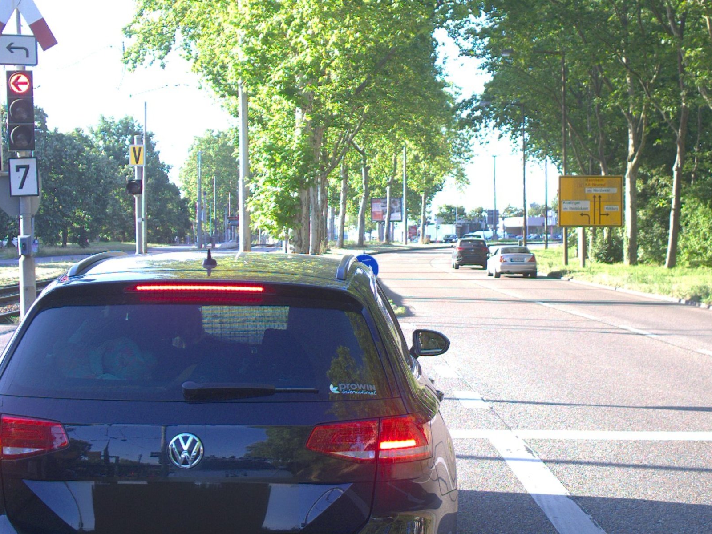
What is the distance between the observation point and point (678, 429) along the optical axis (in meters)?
12.5

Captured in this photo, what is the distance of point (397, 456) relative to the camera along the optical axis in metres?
4.84

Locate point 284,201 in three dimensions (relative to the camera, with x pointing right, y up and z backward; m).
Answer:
(-1.93, 1.75, -40.97)

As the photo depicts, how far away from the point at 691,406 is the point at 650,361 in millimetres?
5541

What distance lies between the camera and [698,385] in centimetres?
1627

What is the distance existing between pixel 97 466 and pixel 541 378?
12429mm

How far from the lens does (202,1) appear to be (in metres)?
52.7

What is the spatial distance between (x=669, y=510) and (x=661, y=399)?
6091 millimetres

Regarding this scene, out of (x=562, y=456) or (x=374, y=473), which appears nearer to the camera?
(x=374, y=473)

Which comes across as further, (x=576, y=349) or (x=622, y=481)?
(x=576, y=349)

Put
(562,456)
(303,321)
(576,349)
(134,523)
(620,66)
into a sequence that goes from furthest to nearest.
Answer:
(620,66), (576,349), (562,456), (303,321), (134,523)

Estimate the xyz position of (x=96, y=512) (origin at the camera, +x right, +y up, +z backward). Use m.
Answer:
(-0.81, -0.76, -4.77)

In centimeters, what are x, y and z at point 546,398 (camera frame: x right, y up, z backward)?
(183, -126, -1474)

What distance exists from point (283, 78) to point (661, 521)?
33.7 m

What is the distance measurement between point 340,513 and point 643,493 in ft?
16.3

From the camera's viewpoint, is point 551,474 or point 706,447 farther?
point 706,447

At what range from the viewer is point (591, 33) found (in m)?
71.9

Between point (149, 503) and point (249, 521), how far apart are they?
1.04 ft

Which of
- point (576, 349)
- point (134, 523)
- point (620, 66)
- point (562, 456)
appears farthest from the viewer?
point (620, 66)

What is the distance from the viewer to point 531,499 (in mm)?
9078

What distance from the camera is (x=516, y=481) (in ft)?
31.6

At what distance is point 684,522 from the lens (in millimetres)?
8394

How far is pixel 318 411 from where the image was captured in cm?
473
